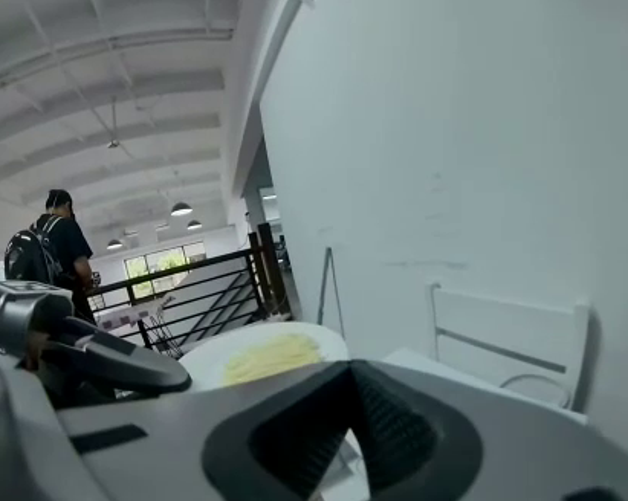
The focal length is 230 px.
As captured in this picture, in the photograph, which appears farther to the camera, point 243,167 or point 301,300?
point 243,167

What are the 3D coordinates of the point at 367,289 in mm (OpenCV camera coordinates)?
(189, 141, 804)

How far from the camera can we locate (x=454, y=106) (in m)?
0.347

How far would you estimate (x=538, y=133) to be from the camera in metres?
0.227

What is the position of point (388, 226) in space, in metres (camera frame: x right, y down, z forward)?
(0.209, -0.067, 0.621)

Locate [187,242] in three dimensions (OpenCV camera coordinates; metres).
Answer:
(-2.935, -0.179, 5.154)

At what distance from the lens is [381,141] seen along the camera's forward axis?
564mm

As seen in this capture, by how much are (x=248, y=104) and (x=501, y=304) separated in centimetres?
203.7

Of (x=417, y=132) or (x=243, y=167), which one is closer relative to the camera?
(x=417, y=132)

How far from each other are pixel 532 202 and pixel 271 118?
1.517 m

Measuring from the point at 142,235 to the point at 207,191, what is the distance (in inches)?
71.80

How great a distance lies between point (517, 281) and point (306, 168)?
94.7cm

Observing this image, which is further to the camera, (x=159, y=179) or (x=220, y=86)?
(x=159, y=179)

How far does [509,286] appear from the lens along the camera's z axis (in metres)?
0.331

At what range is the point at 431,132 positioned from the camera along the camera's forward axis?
16.33 inches

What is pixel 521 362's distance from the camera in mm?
295

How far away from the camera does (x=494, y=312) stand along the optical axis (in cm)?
34.5

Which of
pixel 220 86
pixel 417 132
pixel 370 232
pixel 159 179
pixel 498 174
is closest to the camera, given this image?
pixel 498 174

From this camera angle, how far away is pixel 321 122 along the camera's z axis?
828 mm

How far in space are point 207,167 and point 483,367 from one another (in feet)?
18.016

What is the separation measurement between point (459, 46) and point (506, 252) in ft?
1.335

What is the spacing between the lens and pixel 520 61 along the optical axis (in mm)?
210

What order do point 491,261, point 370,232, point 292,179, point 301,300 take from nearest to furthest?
1. point 491,261
2. point 370,232
3. point 292,179
4. point 301,300
